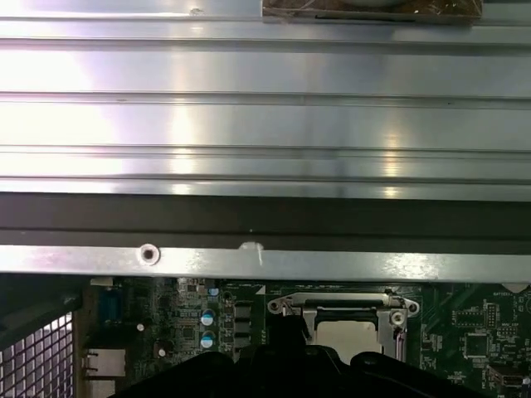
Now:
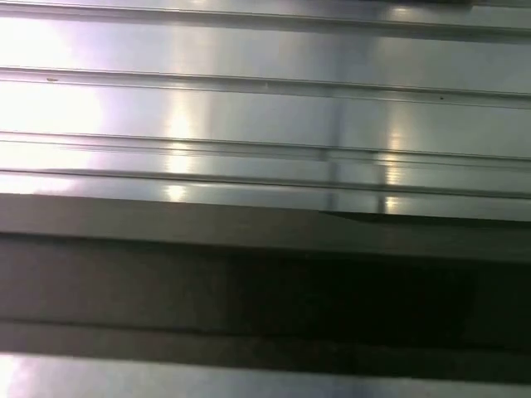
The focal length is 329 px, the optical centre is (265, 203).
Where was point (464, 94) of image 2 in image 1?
[468, 100]
